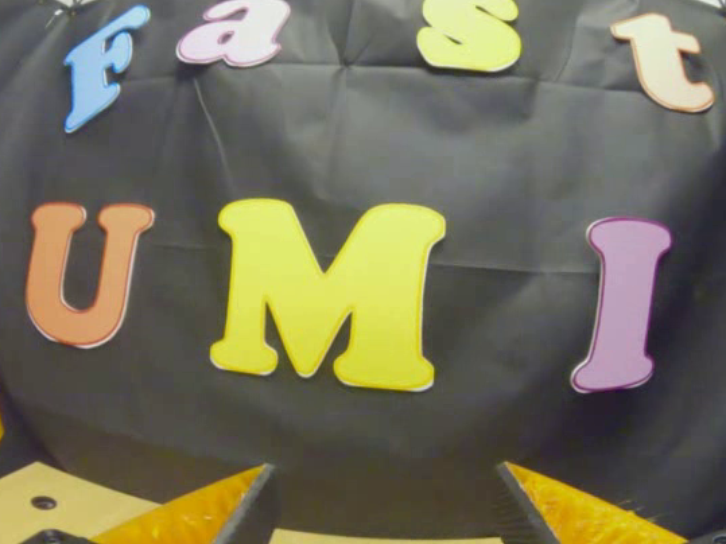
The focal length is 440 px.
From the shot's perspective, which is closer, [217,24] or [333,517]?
[333,517]

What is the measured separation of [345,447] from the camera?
0.64 meters

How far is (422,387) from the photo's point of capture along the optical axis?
64.4 centimetres

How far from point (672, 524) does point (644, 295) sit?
578 millimetres

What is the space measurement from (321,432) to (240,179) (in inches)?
19.60

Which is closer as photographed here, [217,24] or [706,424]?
[706,424]

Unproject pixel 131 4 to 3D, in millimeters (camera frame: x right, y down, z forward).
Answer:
(-598, -765, 763)

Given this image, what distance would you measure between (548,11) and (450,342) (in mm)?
829

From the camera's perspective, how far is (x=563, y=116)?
683mm

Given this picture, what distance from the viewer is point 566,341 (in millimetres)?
629

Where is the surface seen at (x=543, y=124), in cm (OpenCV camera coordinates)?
(31.9, -30.4, 68.5)

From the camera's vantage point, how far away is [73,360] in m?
0.66

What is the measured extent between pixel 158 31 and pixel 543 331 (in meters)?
1.06

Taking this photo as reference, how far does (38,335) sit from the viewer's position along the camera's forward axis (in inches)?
26.03

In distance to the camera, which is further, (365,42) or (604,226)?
(365,42)

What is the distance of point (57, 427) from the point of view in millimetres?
638

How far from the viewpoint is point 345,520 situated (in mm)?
638

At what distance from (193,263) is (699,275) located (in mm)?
909

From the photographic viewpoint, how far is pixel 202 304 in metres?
0.68

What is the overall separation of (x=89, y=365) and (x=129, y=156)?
444mm

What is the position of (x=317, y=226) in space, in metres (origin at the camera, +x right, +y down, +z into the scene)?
(-0.075, -0.083, 0.694)
